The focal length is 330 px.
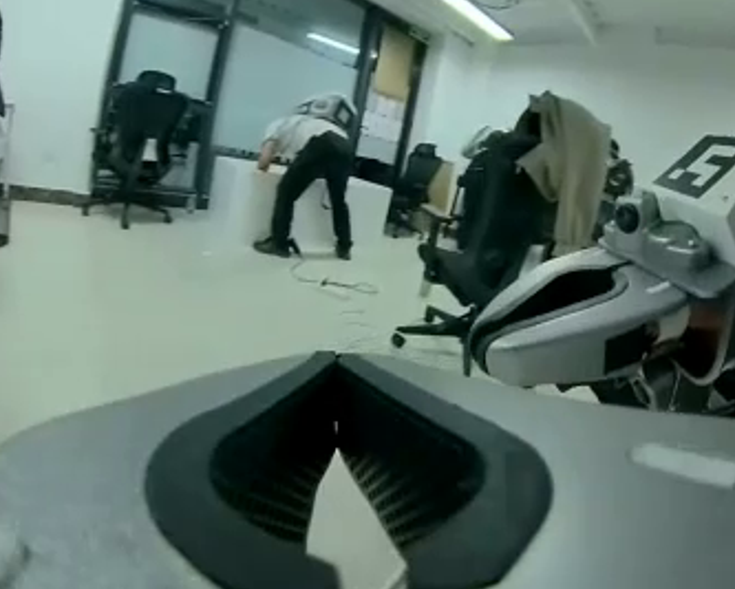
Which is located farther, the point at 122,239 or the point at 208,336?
the point at 122,239

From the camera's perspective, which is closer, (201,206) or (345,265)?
(345,265)

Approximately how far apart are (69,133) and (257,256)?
172.4 centimetres

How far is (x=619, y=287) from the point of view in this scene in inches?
6.00

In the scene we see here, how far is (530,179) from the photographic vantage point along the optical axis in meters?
1.038

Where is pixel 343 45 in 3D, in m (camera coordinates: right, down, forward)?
(-0.216, -2.686, 2.944)

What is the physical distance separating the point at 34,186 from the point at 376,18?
12.611ft

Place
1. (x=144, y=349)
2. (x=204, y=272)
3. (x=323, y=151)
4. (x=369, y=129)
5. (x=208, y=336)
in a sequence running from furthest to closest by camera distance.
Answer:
(x=369, y=129) > (x=323, y=151) > (x=204, y=272) > (x=208, y=336) > (x=144, y=349)

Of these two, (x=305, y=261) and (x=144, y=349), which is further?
(x=305, y=261)

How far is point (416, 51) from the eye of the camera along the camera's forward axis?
349.6 cm

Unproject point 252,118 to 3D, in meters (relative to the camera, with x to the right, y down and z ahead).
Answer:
(-1.098, -1.650, 2.742)

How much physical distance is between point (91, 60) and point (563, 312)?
2944 mm

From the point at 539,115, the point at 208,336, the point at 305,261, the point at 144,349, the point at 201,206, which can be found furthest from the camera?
the point at 201,206

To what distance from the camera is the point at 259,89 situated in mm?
2639

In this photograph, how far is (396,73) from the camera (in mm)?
3480

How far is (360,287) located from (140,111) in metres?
1.886

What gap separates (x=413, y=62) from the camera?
3.559m

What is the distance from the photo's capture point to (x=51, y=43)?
125.9cm

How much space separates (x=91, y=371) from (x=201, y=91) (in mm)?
2596

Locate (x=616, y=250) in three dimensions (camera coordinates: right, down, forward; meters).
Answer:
(0.150, -0.018, 0.181)

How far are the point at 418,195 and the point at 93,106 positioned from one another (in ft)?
10.724

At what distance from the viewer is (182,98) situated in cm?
181.7

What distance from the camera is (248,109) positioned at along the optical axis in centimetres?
267.6
